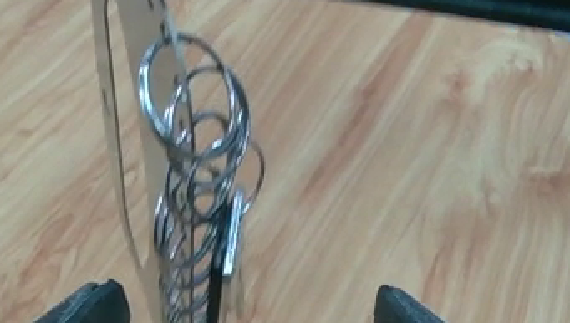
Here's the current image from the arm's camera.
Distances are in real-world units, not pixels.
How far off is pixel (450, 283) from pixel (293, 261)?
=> 9.5 cm
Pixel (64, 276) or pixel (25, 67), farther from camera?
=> Pixel (25, 67)
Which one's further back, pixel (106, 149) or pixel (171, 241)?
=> Pixel (106, 149)
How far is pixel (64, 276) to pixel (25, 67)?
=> 18.1 cm
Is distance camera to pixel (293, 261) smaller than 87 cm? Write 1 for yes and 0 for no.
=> 1
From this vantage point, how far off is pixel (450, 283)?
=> 43.5 cm
